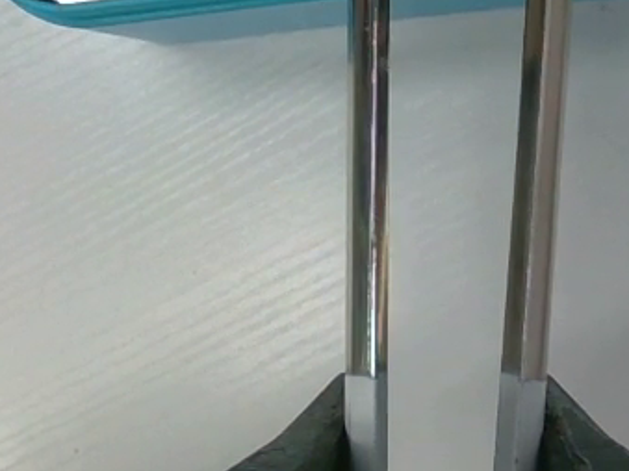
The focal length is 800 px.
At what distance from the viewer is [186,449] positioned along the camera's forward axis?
0.245 metres

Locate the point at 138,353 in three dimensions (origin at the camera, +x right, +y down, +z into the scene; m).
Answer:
(-0.050, 0.035, 0.242)

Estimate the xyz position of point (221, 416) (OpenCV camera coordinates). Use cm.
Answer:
(-2.6, 5.4, 24.1)

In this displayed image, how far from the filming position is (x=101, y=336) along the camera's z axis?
0.799 ft

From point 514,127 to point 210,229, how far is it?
8.8 centimetres

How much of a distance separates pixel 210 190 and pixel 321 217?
0.032 meters

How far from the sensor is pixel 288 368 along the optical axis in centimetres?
23.4

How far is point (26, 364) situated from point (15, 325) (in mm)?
12

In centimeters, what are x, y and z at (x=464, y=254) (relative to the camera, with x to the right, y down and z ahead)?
(4.2, 0.5, 21.9)

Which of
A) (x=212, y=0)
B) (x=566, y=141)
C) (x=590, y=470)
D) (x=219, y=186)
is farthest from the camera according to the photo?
(x=219, y=186)

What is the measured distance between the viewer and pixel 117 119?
23.2cm

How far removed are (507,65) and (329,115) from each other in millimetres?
49

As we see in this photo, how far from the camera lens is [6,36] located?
23.4cm

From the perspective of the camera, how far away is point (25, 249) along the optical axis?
0.243 meters

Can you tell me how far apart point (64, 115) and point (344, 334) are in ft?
0.316

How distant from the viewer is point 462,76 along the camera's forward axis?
212mm

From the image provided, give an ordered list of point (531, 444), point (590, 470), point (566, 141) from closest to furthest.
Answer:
1. point (590, 470)
2. point (531, 444)
3. point (566, 141)

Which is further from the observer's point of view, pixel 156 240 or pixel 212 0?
pixel 156 240

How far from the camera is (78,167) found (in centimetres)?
23.6

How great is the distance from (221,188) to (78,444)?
0.090 m

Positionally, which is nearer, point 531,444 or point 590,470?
point 590,470

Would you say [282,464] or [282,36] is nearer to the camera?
[282,464]

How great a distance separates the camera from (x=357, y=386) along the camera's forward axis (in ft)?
0.381
